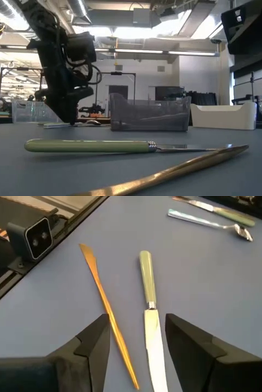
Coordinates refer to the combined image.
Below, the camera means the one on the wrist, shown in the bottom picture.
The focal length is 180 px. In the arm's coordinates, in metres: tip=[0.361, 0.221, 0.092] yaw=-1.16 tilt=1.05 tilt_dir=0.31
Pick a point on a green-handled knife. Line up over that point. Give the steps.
Green-handled knife: at (148, 283)
Spot straight below the gripper: (113, 369)
Gap right in the picture: about 0.046 m
Gap up in the picture: about 0.115 m
Picture right, in the arm's axes = (cos(yaw), sin(yaw)) = (cos(-1.16), sin(-1.16)) = (0.399, -0.917)
Picture up, in the arm's axes = (-sin(yaw), cos(yaw)) = (0.917, 0.399)
Move = gap right * picture right + gap up * picture up = 0.046 * (0.399, -0.917) + 0.115 * (0.917, 0.399) = (0.124, 0.004) m
New position = tip + move = (0.361, 0.221) + (0.124, 0.004) = (0.485, 0.225) m
Length of the move = sqrt(0.124^2 + 0.004^2) = 0.124 m
Lined up to begin with (within 0.02 m)? 0.124 >= 0.02, so no
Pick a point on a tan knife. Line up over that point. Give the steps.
Tan knife: at (114, 327)
Spot straight below the gripper: (113, 369)
Gap right in the picture: about 0.000 m
Gap up in the picture: about 0.047 m
Picture right, in the arm's axes = (cos(yaw), sin(yaw)) = (cos(-1.16), sin(-1.16)) = (0.399, -0.917)
Picture up, in the arm's axes = (-sin(yaw), cos(yaw)) = (0.917, 0.399)
Move = gap right * picture right + gap up * picture up = 0.000 * (0.399, -0.917) + 0.047 * (0.917, 0.399) = (0.043, 0.019) m
New position = tip + move = (0.361, 0.221) + (0.043, 0.019) = (0.404, 0.240) m
Length of the move = sqrt(0.043^2 + 0.019^2) = 0.047 m
Lined up to begin with (within 0.02 m)? 0.047 >= 0.02, so no
